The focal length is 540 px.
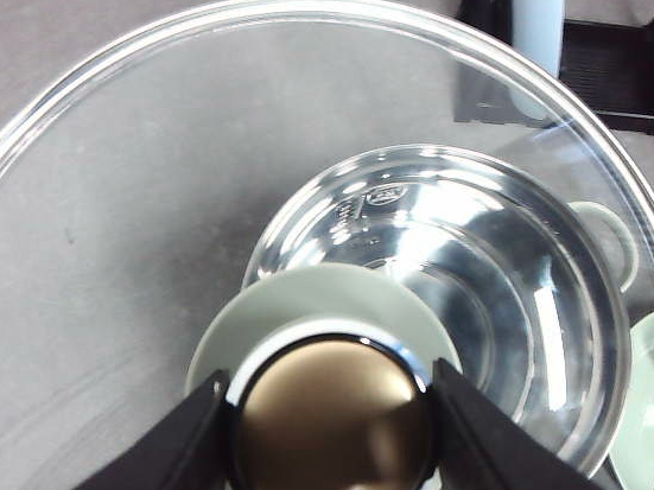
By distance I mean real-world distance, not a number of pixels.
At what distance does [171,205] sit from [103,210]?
0.058 meters

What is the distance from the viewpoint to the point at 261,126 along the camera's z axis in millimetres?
517

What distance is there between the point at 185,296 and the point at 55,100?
12.62 inches

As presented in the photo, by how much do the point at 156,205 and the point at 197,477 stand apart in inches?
16.85

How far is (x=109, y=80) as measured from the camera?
16.0 cm

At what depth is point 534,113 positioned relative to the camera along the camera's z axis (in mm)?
169

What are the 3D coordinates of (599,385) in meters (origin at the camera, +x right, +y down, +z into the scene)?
(0.171, 0.088, 0.335)

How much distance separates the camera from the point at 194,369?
130 mm

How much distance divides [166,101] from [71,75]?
38.5 centimetres

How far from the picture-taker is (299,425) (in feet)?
0.344

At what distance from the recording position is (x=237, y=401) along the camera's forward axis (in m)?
0.106

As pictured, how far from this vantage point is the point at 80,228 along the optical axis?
47.7cm

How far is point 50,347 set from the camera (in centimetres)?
44.5

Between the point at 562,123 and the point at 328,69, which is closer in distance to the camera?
the point at 562,123

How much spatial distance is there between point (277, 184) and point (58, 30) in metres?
0.272

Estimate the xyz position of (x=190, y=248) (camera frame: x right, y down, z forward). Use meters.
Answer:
(-0.120, 0.003, 0.476)

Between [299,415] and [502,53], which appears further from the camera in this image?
[502,53]

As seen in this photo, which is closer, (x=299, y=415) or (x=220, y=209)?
(x=299, y=415)

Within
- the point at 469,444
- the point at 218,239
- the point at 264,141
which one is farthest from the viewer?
the point at 264,141

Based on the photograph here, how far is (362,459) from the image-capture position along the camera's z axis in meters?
0.105

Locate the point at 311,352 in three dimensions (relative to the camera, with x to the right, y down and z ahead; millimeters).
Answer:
(-3, 21, 107)

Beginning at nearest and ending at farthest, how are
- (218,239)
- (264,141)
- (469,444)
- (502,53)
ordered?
(469,444)
(502,53)
(218,239)
(264,141)
